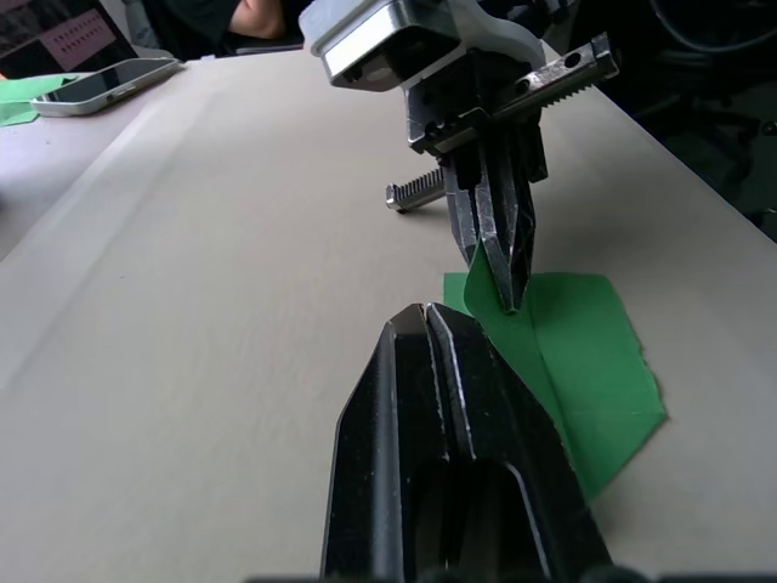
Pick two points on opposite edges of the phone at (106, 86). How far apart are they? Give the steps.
Physical size ≈ 16.2 cm
Opposite edges: (37, 112), (179, 61)
Apparent size = √((179 - 37)² + (112 - 61)²) = 151 px
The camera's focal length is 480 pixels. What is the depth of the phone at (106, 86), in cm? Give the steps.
Distance from the camera = focal length · physical size / apparent size = 480 · 16.2 / 151 = 51.5 cm
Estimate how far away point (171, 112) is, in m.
0.44
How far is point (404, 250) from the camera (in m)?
0.24
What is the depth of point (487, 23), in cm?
17.7
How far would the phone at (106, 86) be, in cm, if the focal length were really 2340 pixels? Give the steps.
Distance from the camera = focal length · physical size / apparent size = 2340 · 16.2 / 151 = 251.0 cm
